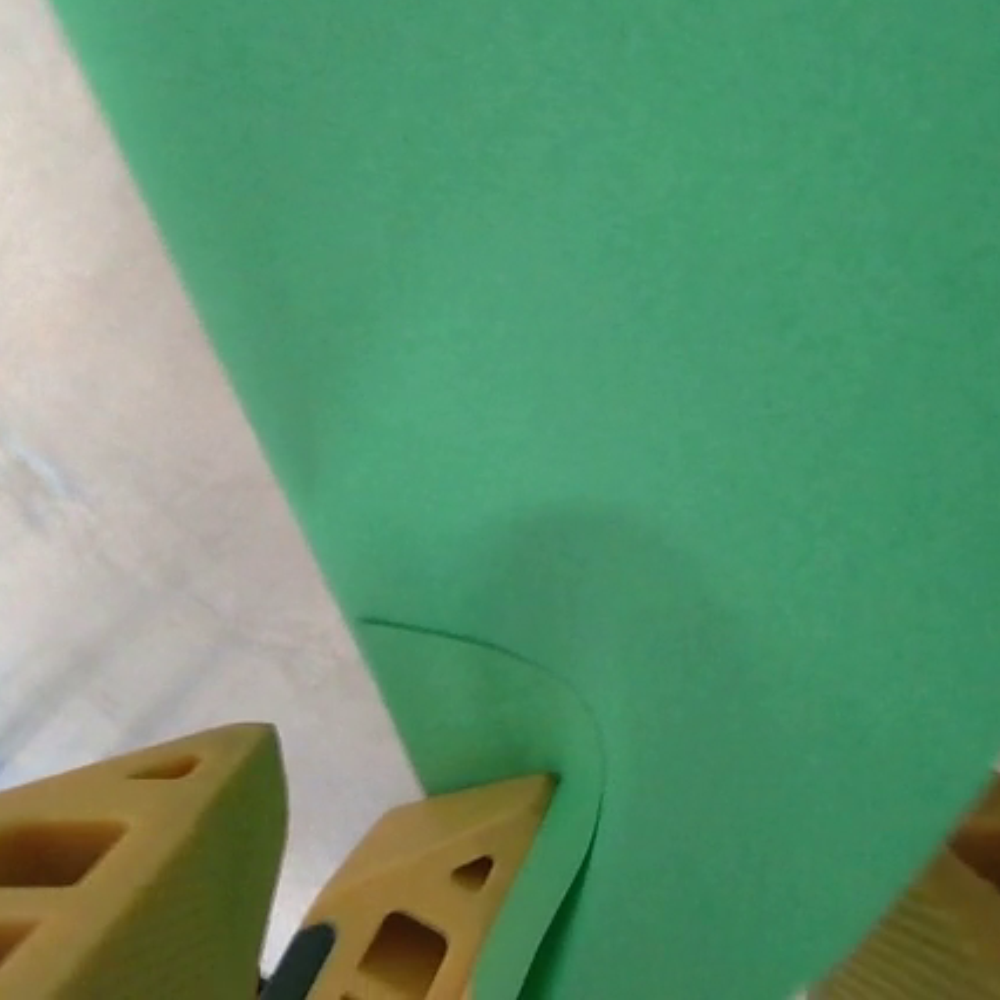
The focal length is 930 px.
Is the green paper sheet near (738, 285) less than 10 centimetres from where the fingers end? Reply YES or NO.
YES
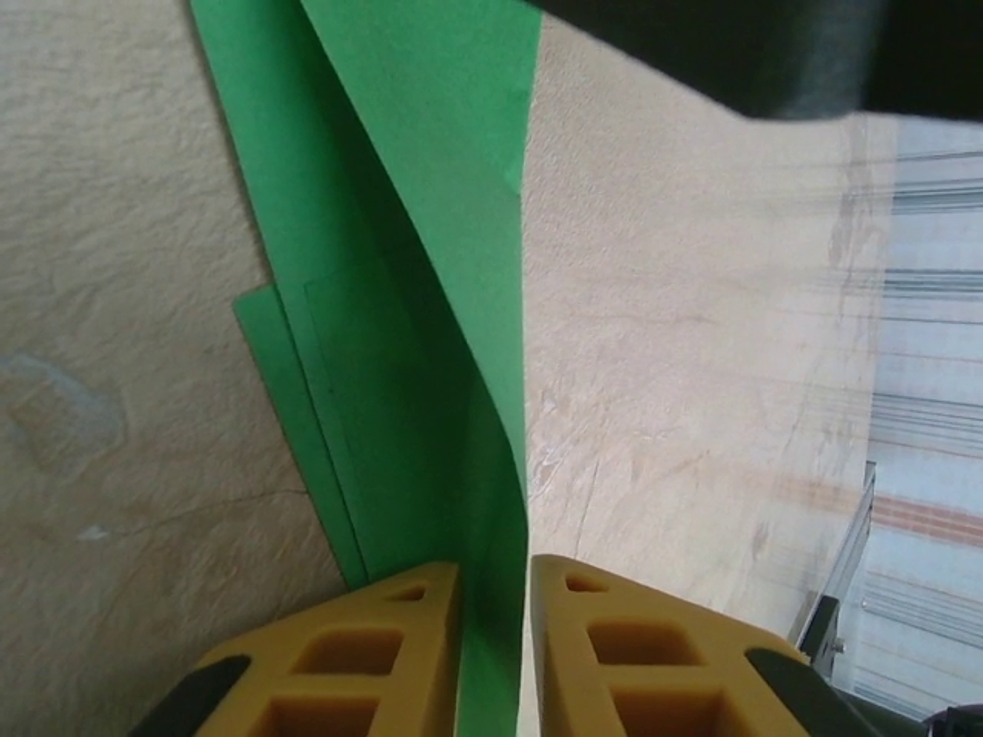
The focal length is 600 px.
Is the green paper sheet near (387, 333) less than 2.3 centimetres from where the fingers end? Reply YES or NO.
NO
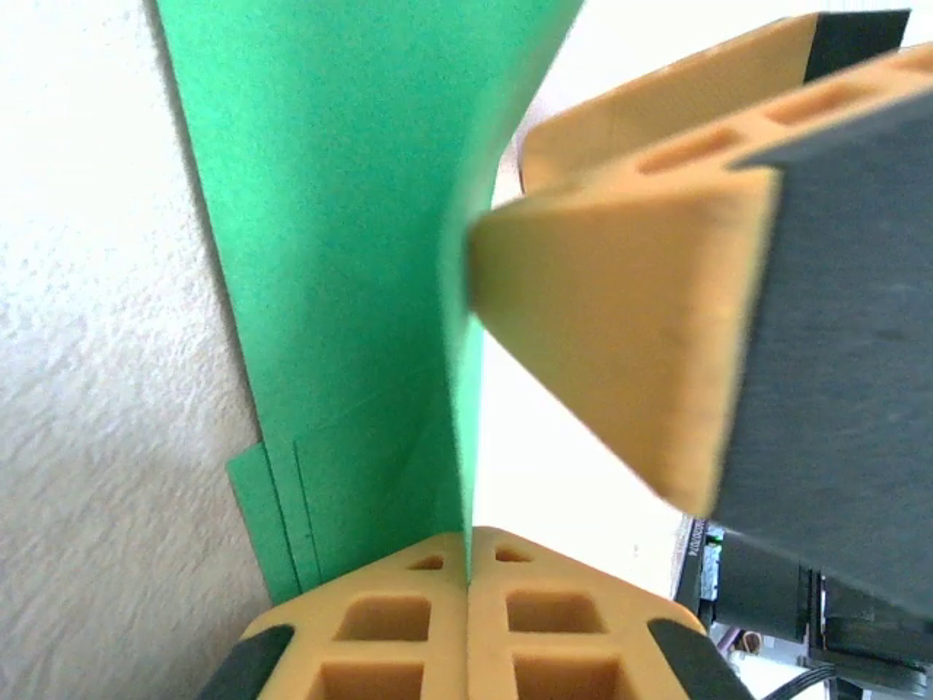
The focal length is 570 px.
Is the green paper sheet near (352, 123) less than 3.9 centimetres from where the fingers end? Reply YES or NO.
NO
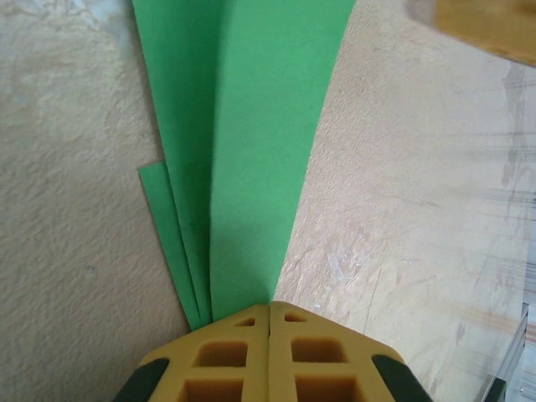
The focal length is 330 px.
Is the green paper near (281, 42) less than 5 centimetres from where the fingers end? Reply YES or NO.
NO
